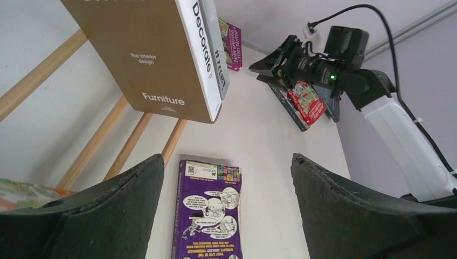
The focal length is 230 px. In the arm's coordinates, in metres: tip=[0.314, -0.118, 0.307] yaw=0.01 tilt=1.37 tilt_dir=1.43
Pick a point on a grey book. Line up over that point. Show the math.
Grey book: at (213, 34)
Spot straight below the gripper: (122, 206)
Offset right in the picture ≈ 0.037 m
Offset up in the picture ≈ 0.208 m
Picture right, in the arm's axes = (cos(yaw), sin(yaw)) = (cos(0.01), sin(0.01)) = (1.000, 0.010)
Picture up, in the arm's axes = (-sin(yaw), cos(yaw)) = (-0.010, 1.000)
Move = offset right * picture right + offset up * picture up = 0.037 * (1.000, 0.010) + 0.208 * (-0.010, 1.000) = (0.035, 0.208) m
Goal = tip + move = (0.314, -0.118) + (0.035, 0.208) = (0.349, 0.090) m
Distance to move = sqrt(0.035^2 + 0.208^2) = 0.211 m
Lined up before moving (within 0.02 m)? 0.211 >= 0.02, so no
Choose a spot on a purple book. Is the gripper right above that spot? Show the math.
Purple book: at (207, 218)
Spot straight below the gripper: (122, 206)
Offset right in the picture ≈ 0.146 m
Offset up in the picture ≈ -0.014 m
Picture right, in the arm's axes = (cos(yaw), sin(yaw)) = (cos(0.01), sin(0.01)) = (1.000, 0.010)
Picture up, in the arm's axes = (-sin(yaw), cos(yaw)) = (-0.010, 1.000)
Move = offset right * picture right + offset up * picture up = 0.146 * (1.000, 0.010) + (-0.014) * (-0.010, 1.000) = (0.146, -0.013) m
Goal = tip + move = (0.314, -0.118) + (0.146, -0.013) = (0.460, -0.131) m
Distance to move = sqrt(0.146^2 + (-0.013)^2) = 0.147 m
Lined up (within 0.02 m)? 0.147 >= 0.02, so no
